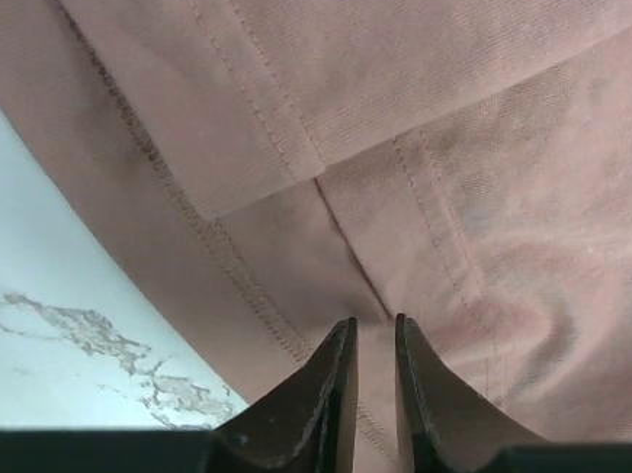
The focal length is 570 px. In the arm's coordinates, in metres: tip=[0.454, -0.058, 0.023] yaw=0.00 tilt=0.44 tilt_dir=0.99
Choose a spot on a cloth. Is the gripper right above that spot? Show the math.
Cloth: at (538, 132)
Going straight down, the gripper lands at: (367, 314)
Error right in the picture ≈ 0.040 m
Error up in the picture ≈ 0.050 m
Picture right, in the arm's axes = (cos(yaw), sin(yaw)) = (cos(0.00), sin(0.00)) = (1.000, 0.000)
Picture up, in the arm's axes = (-sin(yaw), cos(yaw)) = (0.000, 1.000)
Move = error right × picture right + error up × picture up = 0.040 × (1.000, 0.000) + 0.050 × (0.000, 1.000) = (0.040, 0.050) m
New position = tip + move = (0.454, -0.058) + (0.040, 0.050) = (0.494, -0.008) m
Length of the move = √(0.040² + 0.050²) = 0.064 m
Lined up (within 0.02 m)? 0.064 ≥ 0.02, so no
